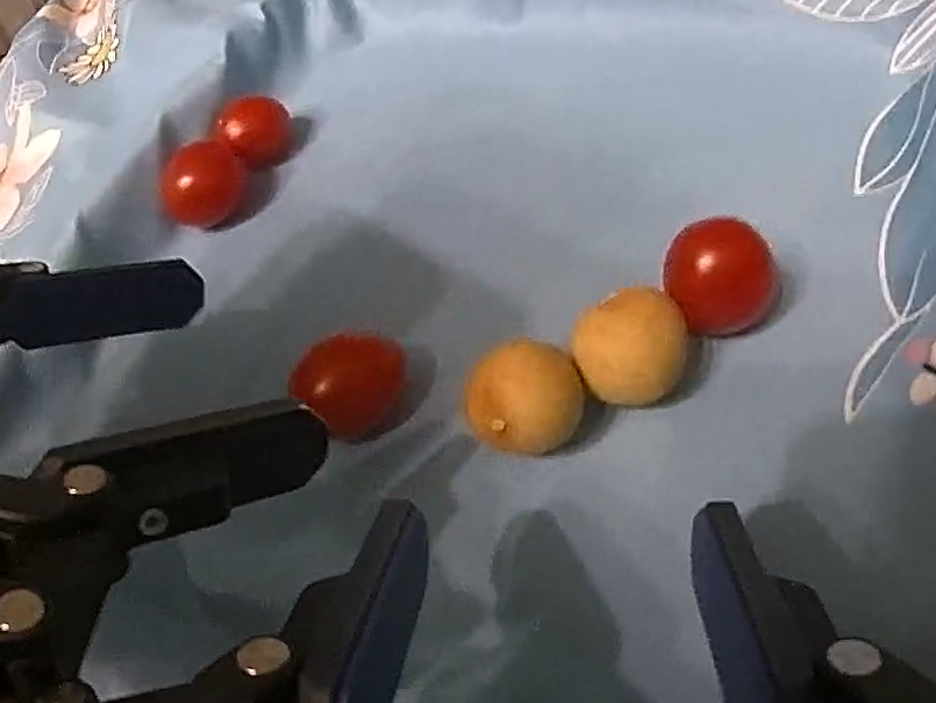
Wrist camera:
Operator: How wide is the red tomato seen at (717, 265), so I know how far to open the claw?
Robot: Approximately 2.5 cm
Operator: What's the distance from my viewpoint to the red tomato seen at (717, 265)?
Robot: Approximately 15.7 cm
